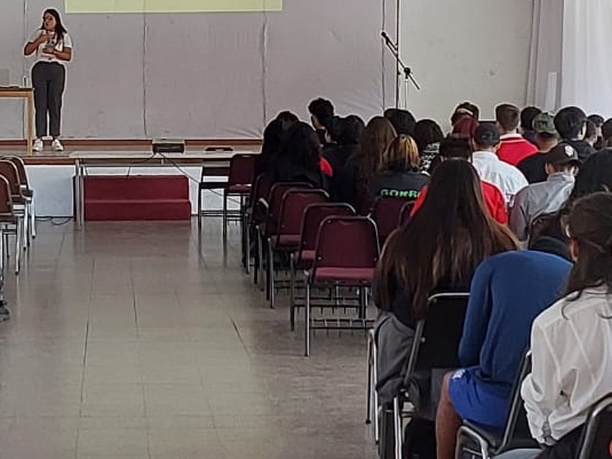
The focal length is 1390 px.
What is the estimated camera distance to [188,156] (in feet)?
49.4

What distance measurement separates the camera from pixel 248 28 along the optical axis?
16990mm

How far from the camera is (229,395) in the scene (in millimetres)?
6209

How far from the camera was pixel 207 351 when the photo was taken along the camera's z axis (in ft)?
23.4

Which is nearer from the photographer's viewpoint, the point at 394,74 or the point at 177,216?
the point at 177,216

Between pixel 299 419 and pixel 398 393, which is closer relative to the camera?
pixel 398 393

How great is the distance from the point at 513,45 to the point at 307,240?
9712 millimetres

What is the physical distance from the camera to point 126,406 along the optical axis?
5947 mm

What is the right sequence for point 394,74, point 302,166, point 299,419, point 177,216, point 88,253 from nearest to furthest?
point 299,419
point 302,166
point 88,253
point 177,216
point 394,74

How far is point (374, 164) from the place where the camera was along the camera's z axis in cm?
776

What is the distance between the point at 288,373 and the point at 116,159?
7.96 metres

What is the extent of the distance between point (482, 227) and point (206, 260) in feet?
20.0

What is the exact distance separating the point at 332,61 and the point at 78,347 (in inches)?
409

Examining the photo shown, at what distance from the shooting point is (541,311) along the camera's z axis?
3779 mm

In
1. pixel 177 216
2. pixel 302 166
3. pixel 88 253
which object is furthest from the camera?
pixel 177 216

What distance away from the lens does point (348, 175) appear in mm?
8490

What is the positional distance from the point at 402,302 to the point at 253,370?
2.12m

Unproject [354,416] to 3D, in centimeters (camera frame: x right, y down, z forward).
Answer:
(20, 78, 591)

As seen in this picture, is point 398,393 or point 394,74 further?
point 394,74

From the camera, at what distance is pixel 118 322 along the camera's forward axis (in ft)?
25.9

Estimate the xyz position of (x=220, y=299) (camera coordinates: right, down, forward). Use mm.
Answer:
(-538, 436, 8743)

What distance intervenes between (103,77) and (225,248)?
253 inches

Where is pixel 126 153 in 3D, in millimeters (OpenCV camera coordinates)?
(-1987, -833, 15329)
